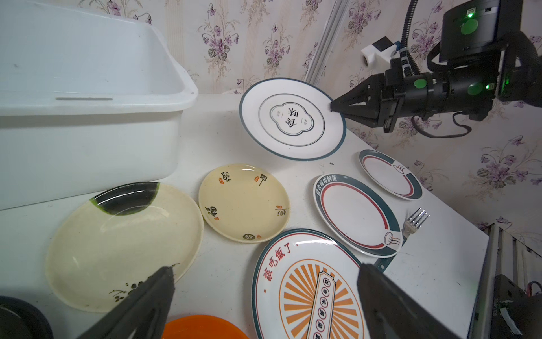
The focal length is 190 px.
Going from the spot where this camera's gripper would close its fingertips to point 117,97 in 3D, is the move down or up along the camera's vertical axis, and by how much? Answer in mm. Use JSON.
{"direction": "up", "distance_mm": 113}

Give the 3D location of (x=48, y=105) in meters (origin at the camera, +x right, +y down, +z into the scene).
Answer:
(-0.178, -0.047, 0.155)

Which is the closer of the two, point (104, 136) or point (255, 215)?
point (104, 136)

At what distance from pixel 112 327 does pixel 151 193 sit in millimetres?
246

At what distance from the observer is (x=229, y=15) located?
53.5 centimetres

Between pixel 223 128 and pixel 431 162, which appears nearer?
pixel 223 128

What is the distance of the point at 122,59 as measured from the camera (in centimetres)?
39.2

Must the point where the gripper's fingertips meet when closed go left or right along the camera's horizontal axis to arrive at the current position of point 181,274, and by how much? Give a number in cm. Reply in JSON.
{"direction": "left", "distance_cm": 9.4}

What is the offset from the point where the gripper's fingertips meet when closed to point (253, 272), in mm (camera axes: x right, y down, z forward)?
(-18, 78, 157)

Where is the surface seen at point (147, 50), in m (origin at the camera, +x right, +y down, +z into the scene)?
(-0.245, -0.222, 0.389)

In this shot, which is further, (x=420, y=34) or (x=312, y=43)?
(x=312, y=43)

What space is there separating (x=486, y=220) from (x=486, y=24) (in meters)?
0.552

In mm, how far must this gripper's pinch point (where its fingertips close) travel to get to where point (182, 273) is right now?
161

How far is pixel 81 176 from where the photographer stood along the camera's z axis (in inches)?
9.09

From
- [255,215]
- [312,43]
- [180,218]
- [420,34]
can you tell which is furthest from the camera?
[312,43]

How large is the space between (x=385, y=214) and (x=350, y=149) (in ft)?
0.783

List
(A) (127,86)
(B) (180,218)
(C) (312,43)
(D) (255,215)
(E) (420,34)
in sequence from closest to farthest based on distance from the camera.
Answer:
(B) (180,218), (D) (255,215), (A) (127,86), (E) (420,34), (C) (312,43)

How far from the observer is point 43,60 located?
0.338m

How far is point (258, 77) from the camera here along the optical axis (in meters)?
0.699

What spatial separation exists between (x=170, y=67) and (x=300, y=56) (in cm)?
61.0

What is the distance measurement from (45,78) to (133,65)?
5.66 inches

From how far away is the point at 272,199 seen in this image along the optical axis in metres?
0.344

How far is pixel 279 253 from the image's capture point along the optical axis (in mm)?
269

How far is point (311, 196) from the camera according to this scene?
38.7 centimetres

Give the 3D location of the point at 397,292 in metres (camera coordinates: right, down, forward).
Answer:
(0.050, 0.045, 0.072)

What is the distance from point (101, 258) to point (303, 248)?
25.0 centimetres

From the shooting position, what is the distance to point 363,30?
0.668 m
